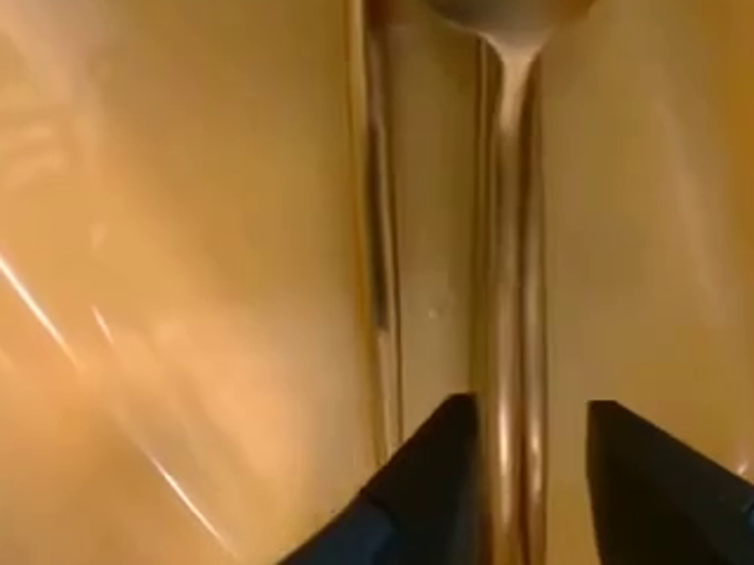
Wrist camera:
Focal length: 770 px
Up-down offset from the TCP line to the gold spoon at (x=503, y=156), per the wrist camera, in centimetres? up by 3.4
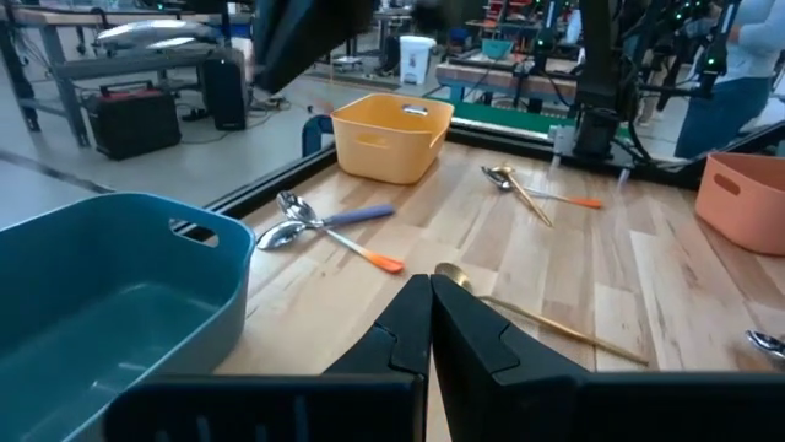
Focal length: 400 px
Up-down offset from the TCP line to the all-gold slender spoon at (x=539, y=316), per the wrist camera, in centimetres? down by 12.9
